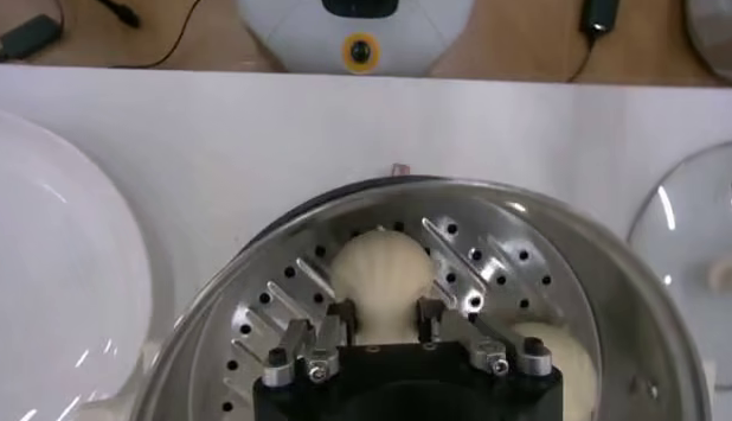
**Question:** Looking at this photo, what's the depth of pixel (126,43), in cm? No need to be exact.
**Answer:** 110 centimeters

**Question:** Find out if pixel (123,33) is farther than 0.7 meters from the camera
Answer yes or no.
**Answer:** Yes

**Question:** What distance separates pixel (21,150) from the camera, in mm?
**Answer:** 345 millimeters

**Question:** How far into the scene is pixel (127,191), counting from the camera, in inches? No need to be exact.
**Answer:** 15 inches

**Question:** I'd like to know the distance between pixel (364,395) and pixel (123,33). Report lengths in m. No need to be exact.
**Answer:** 1.30 meters

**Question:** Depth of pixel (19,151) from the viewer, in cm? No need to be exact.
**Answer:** 35 centimeters

